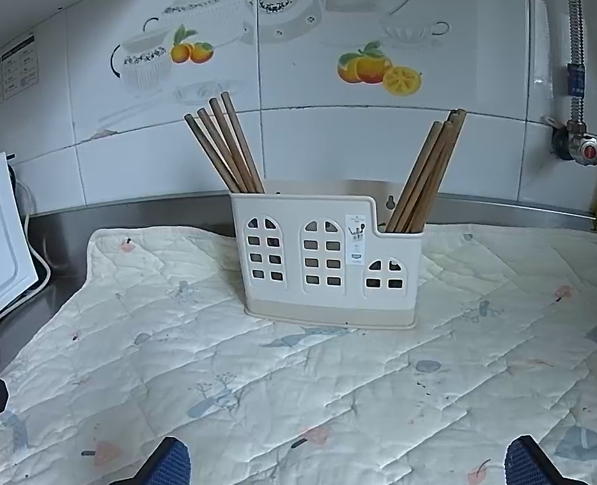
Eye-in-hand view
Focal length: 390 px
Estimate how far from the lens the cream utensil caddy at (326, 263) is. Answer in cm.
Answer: Roughly 38.8 cm.
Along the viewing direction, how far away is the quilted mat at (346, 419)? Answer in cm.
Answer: Roughly 28.2 cm.
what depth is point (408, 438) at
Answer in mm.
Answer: Roughly 258 mm.
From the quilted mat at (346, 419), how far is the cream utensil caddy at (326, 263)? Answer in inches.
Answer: Roughly 6.2 in.
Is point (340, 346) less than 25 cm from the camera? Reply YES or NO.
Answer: NO.
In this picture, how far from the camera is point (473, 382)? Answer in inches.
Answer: Roughly 12.1 in.
